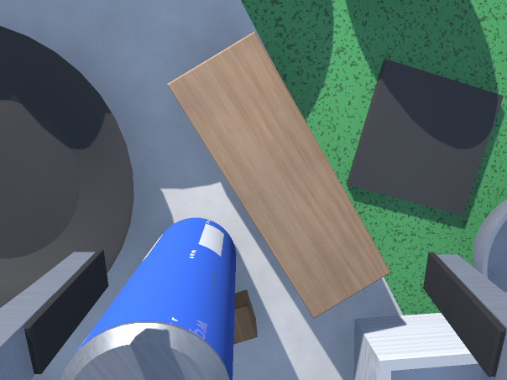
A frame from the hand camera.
Question: How far is the can from my fingertips, in centimeters? Use a full sentence.
Answer: Measured at the fingertips, my distance to the can is 4.3 centimetres.

Question: What move in the plane perpendicular to the gripper's axis makes the tool tip face the tile at x=423, y=137 head-on, in centimeters? Use a full sentence.
Answer: Depth aside, aligning with the tile at x=423, y=137 needs a move of 10.4 centimetres to the right and 0.8 centimetres up.

Question: Along the gripper's forward direction, how far do the fingertips have left to the block at x=279, y=174, in centimeters? Use a full sentence.
Answer: Measured along the approach axis, the fingertips are short of the block at x=279, y=174 by 11.1 centimetres.

Question: Say how far the tool tip is from the cube at x=243, y=318. Use centimeters. Use a full sentence.
Answer: The straight-line distance between the gripper tips and the cube at x=243, y=318 is 14.8 centimetres.

Question: Distance from the end of the fingers to the spot at pixel x=399, y=194, please. Use centimeters. Use a full sentence.
Answer: Distance from the claw tips to the spot at pixel x=399, y=194 is estimated at 17.2 centimetres.

Question: How far should you strafe to line up with the block at x=279, y=174, in centimeters? Use a full sentence.
Answer: The TCP must translate sideways to align with the block at x=279, y=174, by 0.7 centimetres to the right.

